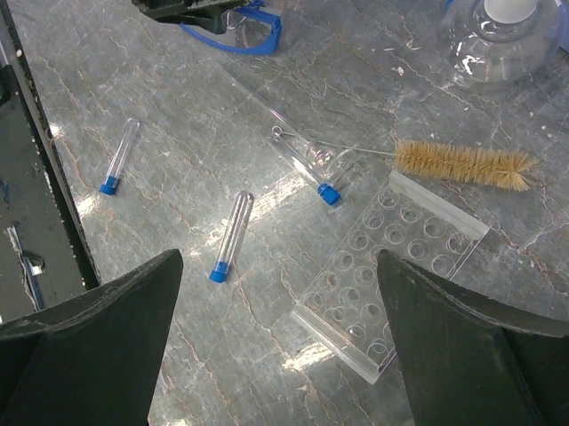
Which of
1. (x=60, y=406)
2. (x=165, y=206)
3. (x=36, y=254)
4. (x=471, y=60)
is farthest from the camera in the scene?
(x=36, y=254)

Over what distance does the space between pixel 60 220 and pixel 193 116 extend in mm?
189

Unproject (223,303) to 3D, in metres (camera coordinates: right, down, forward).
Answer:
(-0.053, 0.081, 0.311)

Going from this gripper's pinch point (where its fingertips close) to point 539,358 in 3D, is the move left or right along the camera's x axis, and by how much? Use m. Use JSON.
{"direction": "right", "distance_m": 0.045}

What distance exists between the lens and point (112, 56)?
395 mm

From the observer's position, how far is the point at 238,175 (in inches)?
12.82

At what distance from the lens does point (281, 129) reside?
12.56 inches

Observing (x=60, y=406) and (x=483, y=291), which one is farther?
(x=483, y=291)

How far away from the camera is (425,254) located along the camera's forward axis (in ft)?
0.85

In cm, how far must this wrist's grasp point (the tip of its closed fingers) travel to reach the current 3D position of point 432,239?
15.5

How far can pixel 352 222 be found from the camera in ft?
0.95

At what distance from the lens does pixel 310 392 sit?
279mm

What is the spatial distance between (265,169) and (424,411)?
0.24 meters

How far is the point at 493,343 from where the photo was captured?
69 millimetres

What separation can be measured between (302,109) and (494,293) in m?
0.21

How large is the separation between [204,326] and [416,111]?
0.26 metres

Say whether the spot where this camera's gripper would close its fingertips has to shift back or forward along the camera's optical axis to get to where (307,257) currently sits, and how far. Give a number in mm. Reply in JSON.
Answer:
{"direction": "forward", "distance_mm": 146}

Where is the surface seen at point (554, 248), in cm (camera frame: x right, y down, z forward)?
(19.3, 2.4, 24.5)

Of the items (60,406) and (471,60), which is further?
(471,60)

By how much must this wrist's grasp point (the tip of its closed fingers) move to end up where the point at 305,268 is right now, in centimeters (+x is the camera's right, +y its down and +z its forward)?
(2.1, 2.6, 14.6)

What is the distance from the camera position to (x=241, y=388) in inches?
11.64

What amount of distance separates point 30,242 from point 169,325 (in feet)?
1.13

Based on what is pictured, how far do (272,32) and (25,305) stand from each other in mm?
384

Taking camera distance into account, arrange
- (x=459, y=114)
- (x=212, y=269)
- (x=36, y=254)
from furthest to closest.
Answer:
(x=36, y=254) > (x=212, y=269) > (x=459, y=114)

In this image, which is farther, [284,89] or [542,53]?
[284,89]

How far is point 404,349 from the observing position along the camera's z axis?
4.66 inches

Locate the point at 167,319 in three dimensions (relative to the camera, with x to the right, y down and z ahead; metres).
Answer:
(-0.044, 0.041, 0.133)
